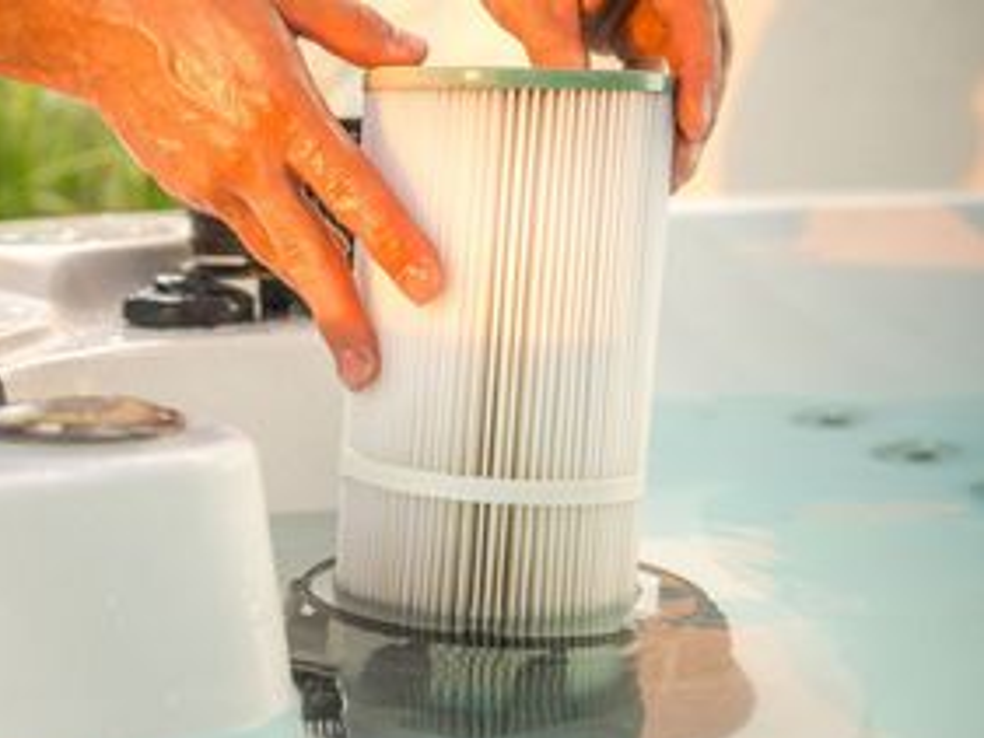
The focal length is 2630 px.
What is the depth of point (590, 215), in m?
1.105
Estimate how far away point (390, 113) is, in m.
1.120
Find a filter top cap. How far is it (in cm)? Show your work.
Position in the image: (513, 78)
Edges: (365, 78), (670, 82)
Span in pixels = √((670 - 365)² + (82 - 78)²) = 305 px
Actual span ≈ 12.8 cm
Depth = focal length × actual span / span in pixels = 2630 × 12.8 / 305 = 110.4 cm
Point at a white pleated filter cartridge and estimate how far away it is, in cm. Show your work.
Position in the image: (513, 351)
Edges: (477, 631), (541, 71)
Span in pixels = √((541 - 477)² + (631 - 71)²) = 564 px
Actual span ≈ 24.0 cm
Depth = focal length × actual span / span in pixels = 2630 × 24.0 / 564 = 111.9 cm
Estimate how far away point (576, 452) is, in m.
1.129
